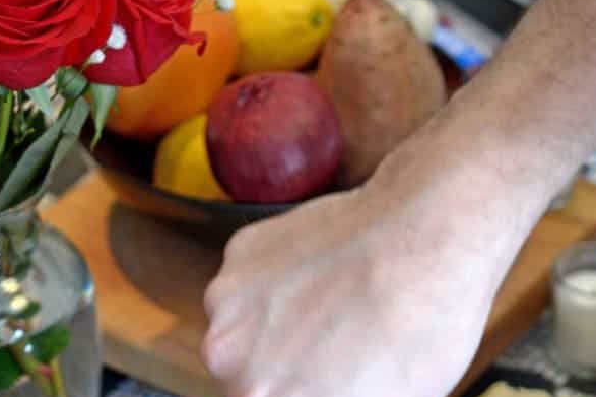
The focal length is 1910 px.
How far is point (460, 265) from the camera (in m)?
0.715
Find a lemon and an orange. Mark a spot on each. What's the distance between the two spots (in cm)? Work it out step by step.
Lemon: pixel (187, 161), depth ~ 106.8 cm
Orange: pixel (183, 73), depth ~ 105.9 cm
Gap across the image ~ 4.8 cm
Depth gap = 106.8 - 105.9 = 0.9 cm
Straight-line distance = sqrt(gap across the image**2 + depth gap**2) = sqrt(4.8**2 + 0.9**2) = 4.9 cm
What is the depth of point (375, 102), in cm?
105.1
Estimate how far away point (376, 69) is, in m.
1.049
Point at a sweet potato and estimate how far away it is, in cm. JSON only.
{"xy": [377, 81], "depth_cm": 104.9}
